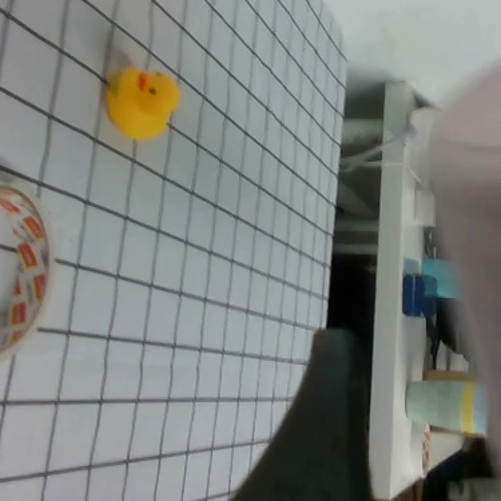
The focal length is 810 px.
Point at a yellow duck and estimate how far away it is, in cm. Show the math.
Position in the image: (142, 100)
Edges: (102, 95), (172, 112)
Size in pixels = sqrt((172 - 102)^2 + (112 - 95)^2) = 72 px
True size ≈ 4.5 cm
Distance from the camera = focal length * true size / size in pixels = 810 * 4.5 / 72 = 50.6 cm
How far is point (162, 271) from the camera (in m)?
0.591
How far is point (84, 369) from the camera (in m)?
0.499
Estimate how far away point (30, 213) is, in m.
0.429
